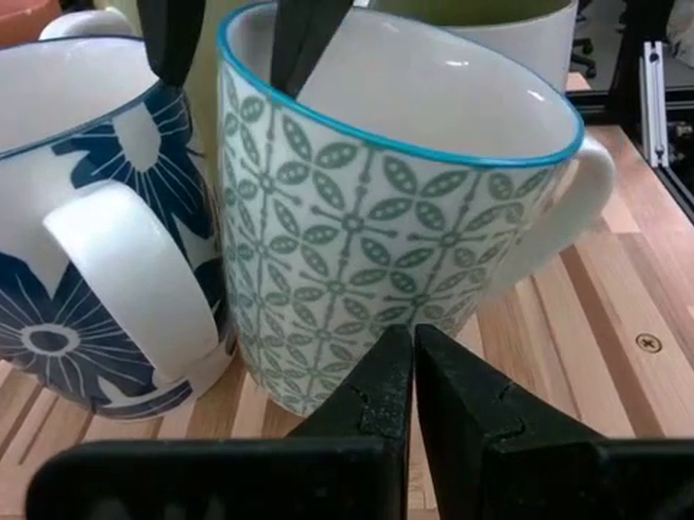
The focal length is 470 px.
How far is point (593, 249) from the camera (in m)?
0.218
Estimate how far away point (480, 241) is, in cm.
9.9
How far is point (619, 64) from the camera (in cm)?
61.6
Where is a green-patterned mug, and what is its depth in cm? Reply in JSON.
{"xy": [391, 174], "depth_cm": 8.3}
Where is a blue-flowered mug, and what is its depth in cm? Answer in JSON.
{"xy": [48, 103], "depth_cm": 14.2}
